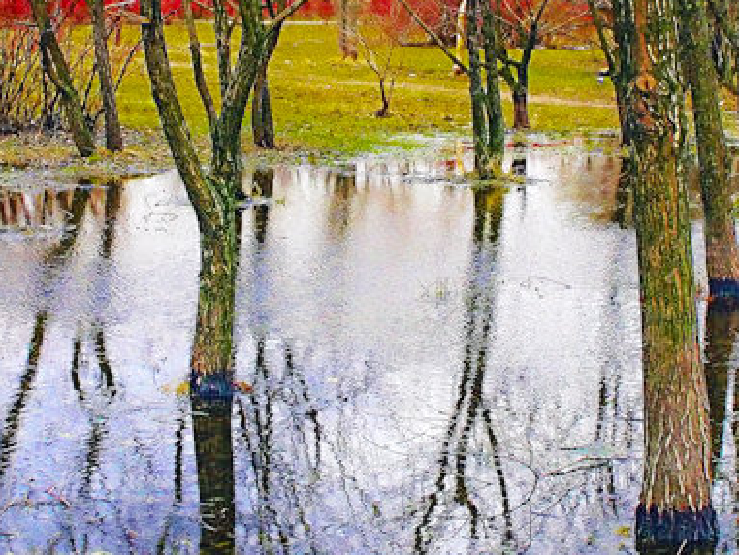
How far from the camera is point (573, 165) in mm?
24445

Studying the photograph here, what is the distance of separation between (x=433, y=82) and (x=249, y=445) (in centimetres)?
3347

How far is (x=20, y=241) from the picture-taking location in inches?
626

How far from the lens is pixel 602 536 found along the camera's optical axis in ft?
23.8

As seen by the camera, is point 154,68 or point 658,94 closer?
point 658,94

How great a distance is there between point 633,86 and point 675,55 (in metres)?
0.23

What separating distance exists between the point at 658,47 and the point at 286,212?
12.1 meters

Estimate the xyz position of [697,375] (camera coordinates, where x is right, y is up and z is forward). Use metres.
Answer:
(1.41, -0.42, 6.85)

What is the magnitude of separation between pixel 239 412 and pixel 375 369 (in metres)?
1.42

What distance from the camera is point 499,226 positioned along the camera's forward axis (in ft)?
58.0

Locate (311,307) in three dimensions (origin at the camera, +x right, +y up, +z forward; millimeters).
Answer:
(-484, -243, 12654)

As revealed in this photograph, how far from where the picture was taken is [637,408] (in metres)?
9.56

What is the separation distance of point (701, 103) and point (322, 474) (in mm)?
6549

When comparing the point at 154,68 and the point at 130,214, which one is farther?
the point at 130,214

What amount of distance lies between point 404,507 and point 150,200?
12.2 m

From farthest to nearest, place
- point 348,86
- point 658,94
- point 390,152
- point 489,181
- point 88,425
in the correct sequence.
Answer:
point 348,86, point 390,152, point 489,181, point 88,425, point 658,94

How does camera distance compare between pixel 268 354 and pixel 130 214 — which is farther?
pixel 130 214

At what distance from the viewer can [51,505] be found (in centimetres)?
759

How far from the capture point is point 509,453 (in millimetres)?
8595

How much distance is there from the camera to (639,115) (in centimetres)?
671

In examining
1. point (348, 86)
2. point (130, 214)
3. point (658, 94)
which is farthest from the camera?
point (348, 86)

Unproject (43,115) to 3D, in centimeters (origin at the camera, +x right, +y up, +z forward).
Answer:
(-560, 278, 2603)

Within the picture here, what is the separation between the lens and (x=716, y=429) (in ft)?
30.2
